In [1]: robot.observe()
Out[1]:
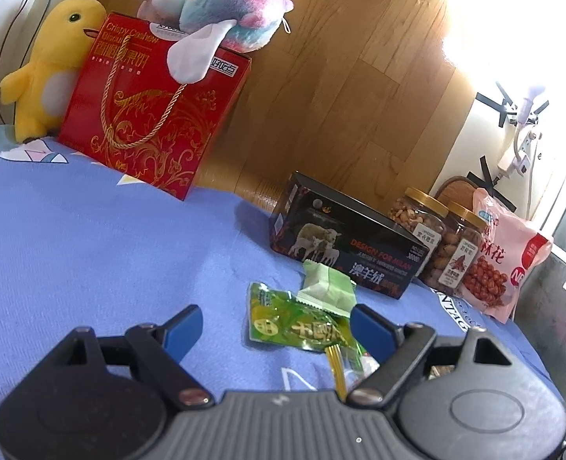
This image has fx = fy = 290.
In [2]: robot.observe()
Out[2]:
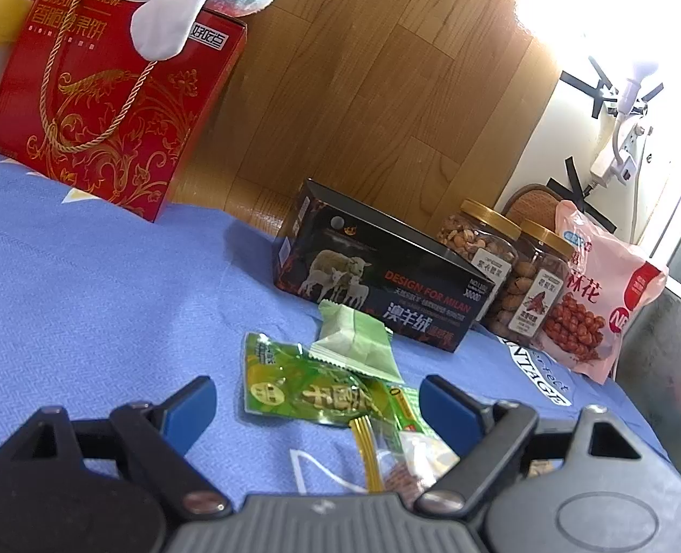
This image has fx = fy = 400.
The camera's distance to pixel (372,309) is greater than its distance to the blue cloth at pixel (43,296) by 0.195 m.
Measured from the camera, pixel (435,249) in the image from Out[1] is 0.508 m away.
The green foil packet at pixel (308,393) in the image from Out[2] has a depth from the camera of 0.220 m.
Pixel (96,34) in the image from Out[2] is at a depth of 0.255 m.
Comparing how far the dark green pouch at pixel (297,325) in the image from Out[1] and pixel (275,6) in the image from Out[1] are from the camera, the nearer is the dark green pouch at pixel (297,325) in the image from Out[1].
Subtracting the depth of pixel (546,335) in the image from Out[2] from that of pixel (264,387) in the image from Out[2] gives -0.373 m.
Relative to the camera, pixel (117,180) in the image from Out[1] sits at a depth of 0.301 m.
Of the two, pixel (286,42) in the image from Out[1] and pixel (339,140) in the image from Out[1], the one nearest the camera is pixel (286,42) in the image from Out[1].
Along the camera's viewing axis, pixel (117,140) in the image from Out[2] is 0.302 m out.
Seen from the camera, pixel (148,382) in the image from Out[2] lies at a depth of 0.175 m.
